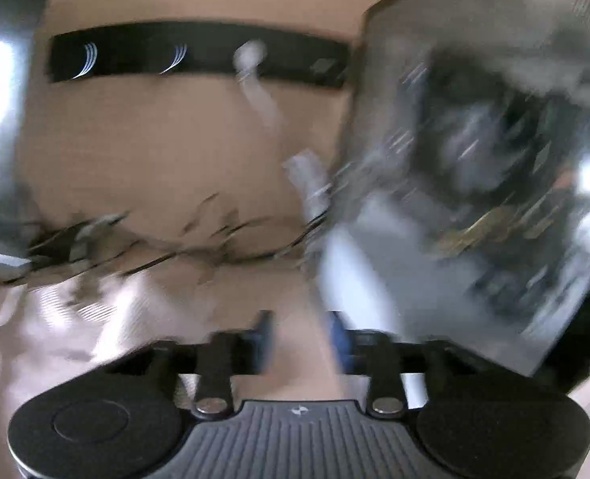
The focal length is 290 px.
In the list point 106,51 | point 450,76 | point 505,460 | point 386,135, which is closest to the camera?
point 505,460

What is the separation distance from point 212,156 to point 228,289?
197 mm

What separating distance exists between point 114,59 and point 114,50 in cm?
1.5

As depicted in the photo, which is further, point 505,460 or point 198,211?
point 198,211

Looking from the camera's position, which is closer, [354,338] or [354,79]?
[354,338]

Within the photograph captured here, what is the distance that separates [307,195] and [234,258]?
0.496ft

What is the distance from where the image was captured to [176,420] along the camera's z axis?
47 millimetres

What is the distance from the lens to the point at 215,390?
62 mm

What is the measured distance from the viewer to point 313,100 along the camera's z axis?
40.8 centimetres

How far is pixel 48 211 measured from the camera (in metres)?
0.397

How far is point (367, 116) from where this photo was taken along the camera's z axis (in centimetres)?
29.9

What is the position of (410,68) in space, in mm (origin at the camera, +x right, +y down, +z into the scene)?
(98, -147, 212)

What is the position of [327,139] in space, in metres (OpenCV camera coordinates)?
(0.048, -0.152, 0.434)

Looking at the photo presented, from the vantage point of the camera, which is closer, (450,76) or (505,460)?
(505,460)

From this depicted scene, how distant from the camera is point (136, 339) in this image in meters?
0.301

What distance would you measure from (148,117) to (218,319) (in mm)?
308

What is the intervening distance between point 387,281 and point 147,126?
15.22 inches

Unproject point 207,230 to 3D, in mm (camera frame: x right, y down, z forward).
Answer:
(-135, -14, 450)

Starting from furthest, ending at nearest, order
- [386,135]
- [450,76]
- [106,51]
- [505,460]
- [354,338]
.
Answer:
[106,51]
[386,135]
[450,76]
[354,338]
[505,460]

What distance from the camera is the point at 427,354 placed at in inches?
3.11

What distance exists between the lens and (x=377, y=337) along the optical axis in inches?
3.69

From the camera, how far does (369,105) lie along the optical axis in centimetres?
29.1

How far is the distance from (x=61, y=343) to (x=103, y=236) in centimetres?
19.0
